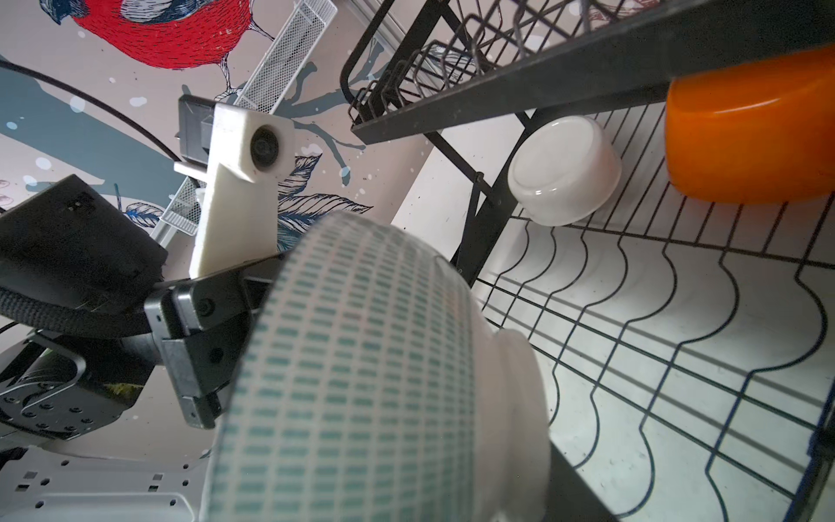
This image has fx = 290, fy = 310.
<question>Homework: given the wrist camera view, must the robot's hand move up or down to point directly at the white bowl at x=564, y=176? Reply in plain English.</question>
<answer>Shift up.</answer>
<question>The white bowl is to the right of the end effector, true? (Y/N)</question>
<answer>Y</answer>
<question>How much more forward travel do the fingers need to be level with the white bowl, in centimetres? Reply in plain English.</question>
<answer>Looks like 22.5 cm.</answer>
